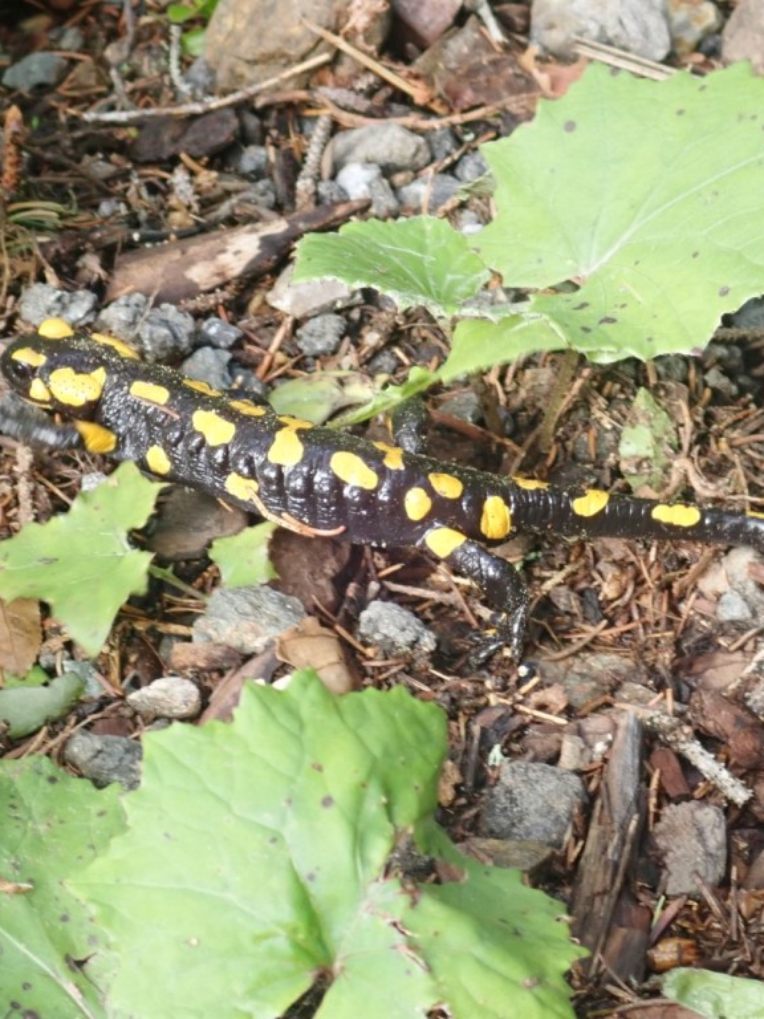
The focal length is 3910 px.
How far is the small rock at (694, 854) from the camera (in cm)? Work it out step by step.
Endpoints: (690, 801), (689, 896)
True span ≈ 2.0 cm
Span in pixels = sqrt((690 - 689)^2 + (896 - 801)^2) = 95 px
Distance = focal length * true span / span in pixels = 3910 * 2.0 / 95 = 82.3 cm
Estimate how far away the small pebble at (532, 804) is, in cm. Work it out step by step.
Endpoints: (485, 795), (579, 811)
True span ≈ 2.1 cm
Span in pixels = sqrt((579 - 485)^2 + (811 - 795)^2) = 95 px
Distance = focal length * true span / span in pixels = 3910 * 2.1 / 95 = 86.4 cm
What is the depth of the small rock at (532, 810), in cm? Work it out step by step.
Endpoints: (487, 793), (578, 814)
True span ≈ 2.0 cm
Span in pixels = sqrt((578 - 487)^2 + (814 - 793)^2) = 93 px
Distance = focal length * true span / span in pixels = 3910 * 2.0 / 93 = 84.1 cm
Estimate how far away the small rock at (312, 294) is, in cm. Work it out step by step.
Endpoints: (277, 278), (348, 304)
True span ≈ 1.8 cm
Span in pixels = sqrt((348 - 277)^2 + (304 - 278)^2) = 76 px
Distance = focal length * true span / span in pixels = 3910 * 1.8 / 76 = 92.6 cm
